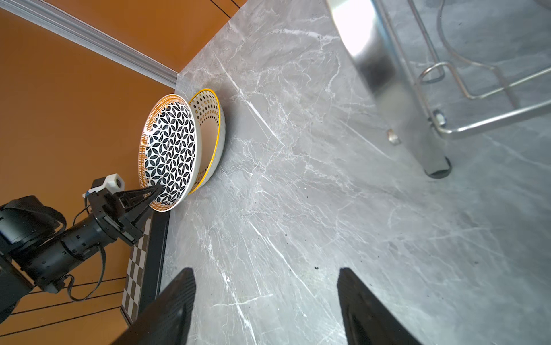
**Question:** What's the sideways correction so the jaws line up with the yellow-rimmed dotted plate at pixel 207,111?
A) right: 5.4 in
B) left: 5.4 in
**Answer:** B

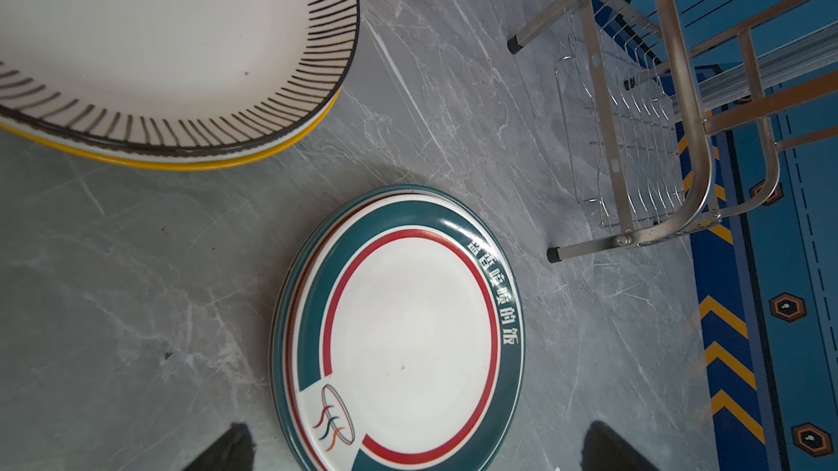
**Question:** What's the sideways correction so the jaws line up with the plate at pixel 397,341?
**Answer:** Left: 0.6 in

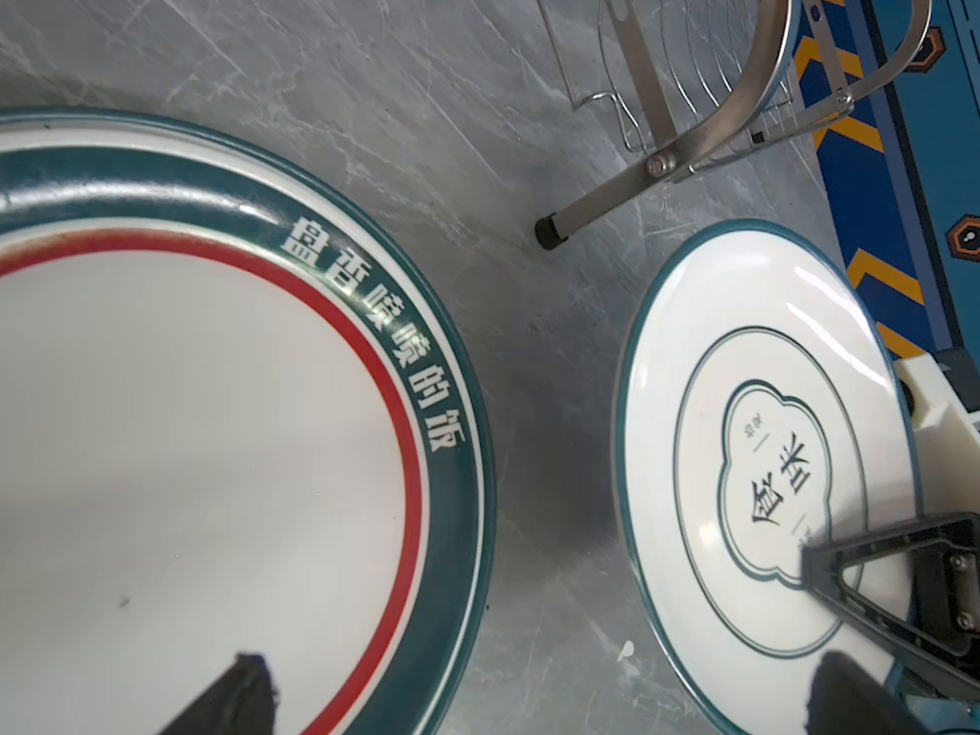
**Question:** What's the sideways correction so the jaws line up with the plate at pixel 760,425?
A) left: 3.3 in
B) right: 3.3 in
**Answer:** B

